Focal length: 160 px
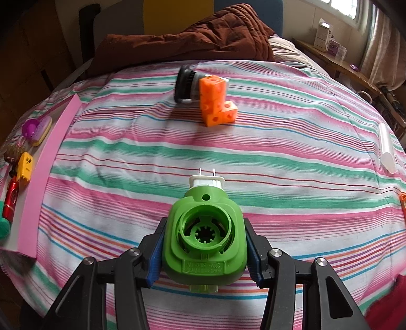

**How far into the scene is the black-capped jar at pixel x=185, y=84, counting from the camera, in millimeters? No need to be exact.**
186

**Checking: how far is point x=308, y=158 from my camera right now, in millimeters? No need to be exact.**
164

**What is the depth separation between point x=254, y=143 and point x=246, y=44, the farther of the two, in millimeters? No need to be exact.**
132

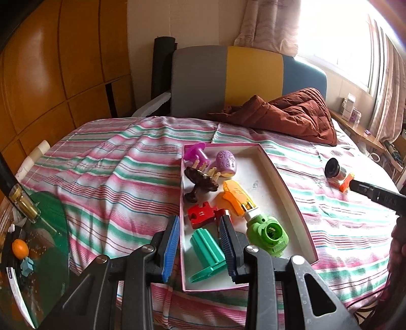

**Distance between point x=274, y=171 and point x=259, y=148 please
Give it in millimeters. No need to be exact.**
86

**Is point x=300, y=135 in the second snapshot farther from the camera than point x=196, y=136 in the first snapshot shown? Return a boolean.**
true

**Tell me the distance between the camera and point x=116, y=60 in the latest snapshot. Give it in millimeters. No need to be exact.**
886

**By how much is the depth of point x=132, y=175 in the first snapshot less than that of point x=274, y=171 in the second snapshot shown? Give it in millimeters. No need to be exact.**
148

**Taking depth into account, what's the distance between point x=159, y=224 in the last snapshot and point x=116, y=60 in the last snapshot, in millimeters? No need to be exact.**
1381

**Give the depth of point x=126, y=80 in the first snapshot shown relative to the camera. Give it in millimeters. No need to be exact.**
284

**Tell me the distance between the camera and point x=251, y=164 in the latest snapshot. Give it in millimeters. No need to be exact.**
348

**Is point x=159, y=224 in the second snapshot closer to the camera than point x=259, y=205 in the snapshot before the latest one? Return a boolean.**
false

